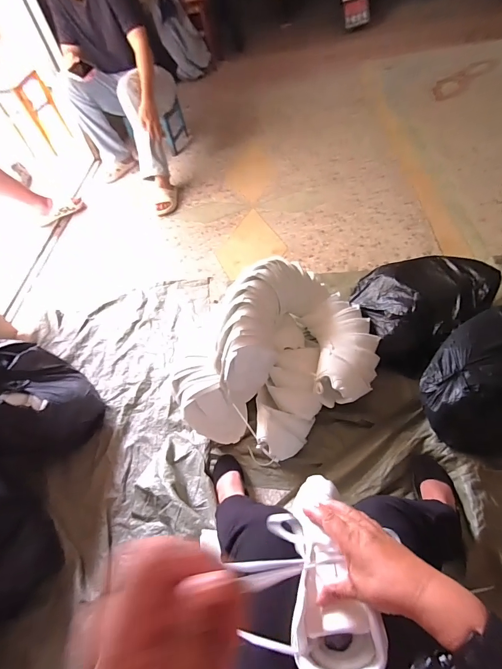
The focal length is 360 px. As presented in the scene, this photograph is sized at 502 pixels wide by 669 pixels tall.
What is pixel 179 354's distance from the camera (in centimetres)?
134.2

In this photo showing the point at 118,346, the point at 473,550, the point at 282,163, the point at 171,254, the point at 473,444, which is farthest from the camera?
the point at 282,163

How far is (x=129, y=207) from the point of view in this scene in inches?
84.01

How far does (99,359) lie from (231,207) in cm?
107.3

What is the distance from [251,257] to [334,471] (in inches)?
42.67

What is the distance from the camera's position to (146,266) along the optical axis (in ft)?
5.695

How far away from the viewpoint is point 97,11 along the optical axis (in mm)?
2008

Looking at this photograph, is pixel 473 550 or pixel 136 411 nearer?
pixel 473 550

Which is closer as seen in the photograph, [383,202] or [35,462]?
[35,462]

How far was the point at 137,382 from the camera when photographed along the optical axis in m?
1.291

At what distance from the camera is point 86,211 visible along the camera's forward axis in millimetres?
2204

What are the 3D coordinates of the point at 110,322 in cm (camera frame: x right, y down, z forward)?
(-57.1, -4.1, 152.7)

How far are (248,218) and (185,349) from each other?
86.8 cm

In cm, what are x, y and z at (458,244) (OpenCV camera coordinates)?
(92.4, -39.3, 158.0)

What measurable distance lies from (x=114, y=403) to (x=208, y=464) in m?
0.437

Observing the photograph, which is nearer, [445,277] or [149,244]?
[445,277]

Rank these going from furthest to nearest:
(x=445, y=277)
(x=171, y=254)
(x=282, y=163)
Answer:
1. (x=282, y=163)
2. (x=171, y=254)
3. (x=445, y=277)

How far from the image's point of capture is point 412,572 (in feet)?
1.098

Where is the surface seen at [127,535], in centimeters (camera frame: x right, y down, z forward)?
(-33.0, 54.2, 93.4)

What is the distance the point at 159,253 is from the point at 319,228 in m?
0.770

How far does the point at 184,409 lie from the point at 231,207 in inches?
50.77

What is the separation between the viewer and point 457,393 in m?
0.791

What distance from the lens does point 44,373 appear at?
112.4 centimetres
